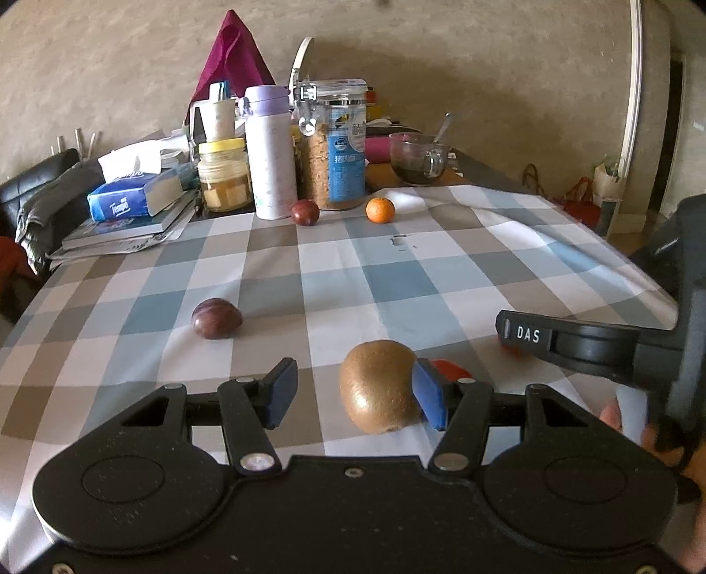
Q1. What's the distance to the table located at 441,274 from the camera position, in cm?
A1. It's about 33.6 cm away.

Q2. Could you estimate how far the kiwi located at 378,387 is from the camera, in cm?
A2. Maybe 17.6 cm.

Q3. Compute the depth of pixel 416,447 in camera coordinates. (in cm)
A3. Its depth is about 18.2 cm.

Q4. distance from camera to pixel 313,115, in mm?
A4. About 380 mm from the camera.

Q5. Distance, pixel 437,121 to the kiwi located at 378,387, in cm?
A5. Straight line: 162.4 cm.

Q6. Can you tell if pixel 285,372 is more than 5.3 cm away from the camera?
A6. Yes

